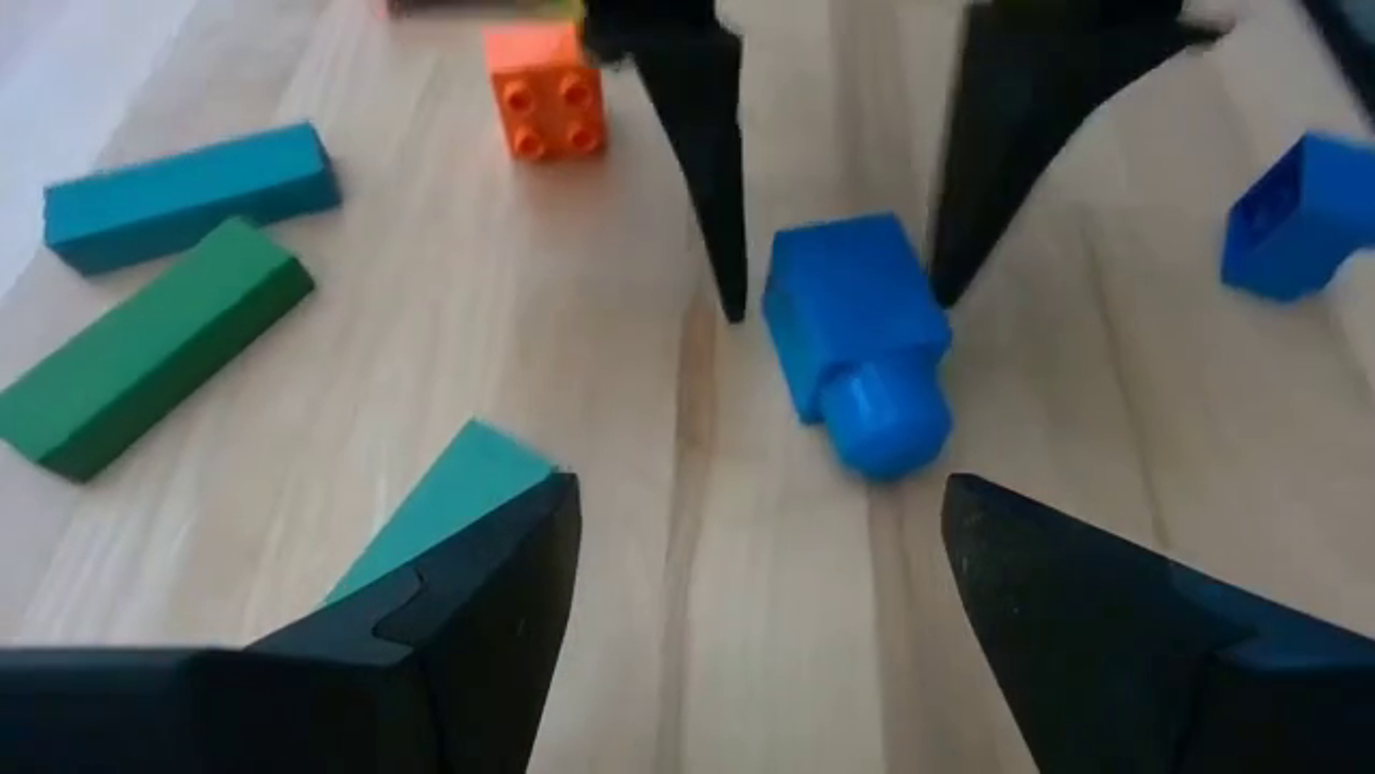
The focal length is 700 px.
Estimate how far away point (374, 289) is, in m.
0.194
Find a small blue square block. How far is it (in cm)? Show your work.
Pixel: (851, 312)
Opposite edges: (824, 224), (905, 468)
Size in the image = √((905 - 824)² + (468 - 224)²) = 257 px
Actual size ≈ 6.2 cm
Depth = focal length × actual size / size in the image = 700 × 6.2 / 257 = 16.9 cm
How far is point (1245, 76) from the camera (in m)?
0.249
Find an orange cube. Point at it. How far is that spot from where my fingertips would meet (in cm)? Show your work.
Where the fingertips would meet: pixel (757, 515), depth ≈ 11.0 cm
Orange cube: pixel (546, 82), depth ≈ 19.7 cm
Ahead = object depth - fingertip depth = 19.7 - 11.0 = 8.7 cm
Right of the fingertips ≈ -5.2 cm
Down from the fingertips ≈ -10.8 cm
Total distance = √(ahead² + right² + down²) = √(8.7² + (-5.2)² + (-10.8)²) = 14.8 cm
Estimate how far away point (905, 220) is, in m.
0.211
